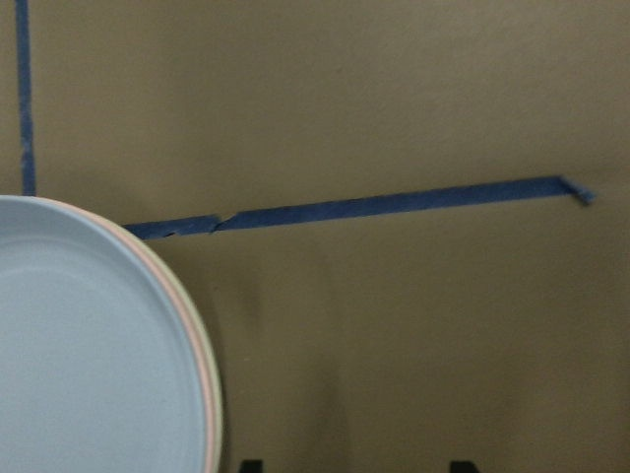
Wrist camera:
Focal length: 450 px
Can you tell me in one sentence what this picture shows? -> A stack of round pastel plates sits at the left on a brown surface marked with strips of blue tape.
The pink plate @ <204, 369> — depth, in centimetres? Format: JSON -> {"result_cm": 22.2}
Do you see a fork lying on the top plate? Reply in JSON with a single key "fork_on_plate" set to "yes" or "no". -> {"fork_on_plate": "no"}
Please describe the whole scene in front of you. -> I see a plain brown surface with strips of dark blue tape stuck to it, one running across and another at the upper left. A stack of round plates, with a pale blue one on top and a pink rim showing beneath it, is partly in view at the lower left. Two small dark tips show at the bottom edge, probably parts of my gripper.
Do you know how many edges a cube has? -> A cube has 12 edges.
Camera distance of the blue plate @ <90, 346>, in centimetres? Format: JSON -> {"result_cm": 26.1}
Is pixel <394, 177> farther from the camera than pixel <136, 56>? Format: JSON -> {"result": false}
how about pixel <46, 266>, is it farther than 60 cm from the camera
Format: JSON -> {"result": false}
